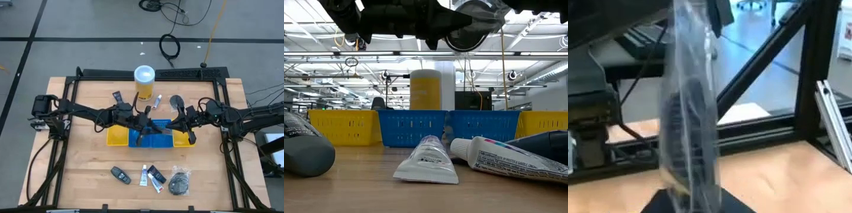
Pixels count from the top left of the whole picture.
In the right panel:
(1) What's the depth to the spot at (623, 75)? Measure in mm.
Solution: 839 mm
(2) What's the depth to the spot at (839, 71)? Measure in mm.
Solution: 3435 mm
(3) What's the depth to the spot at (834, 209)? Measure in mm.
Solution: 430 mm
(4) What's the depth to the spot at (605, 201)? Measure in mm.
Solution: 429 mm
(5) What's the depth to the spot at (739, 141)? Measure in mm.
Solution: 553 mm
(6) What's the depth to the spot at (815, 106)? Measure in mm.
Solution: 575 mm
